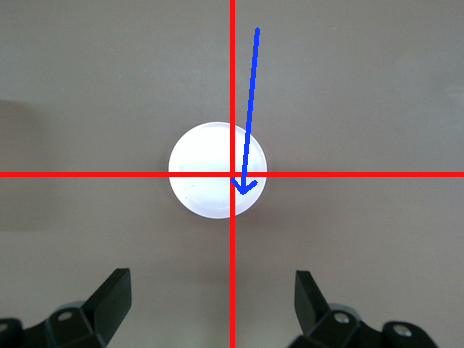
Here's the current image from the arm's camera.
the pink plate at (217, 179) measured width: 18.8cm
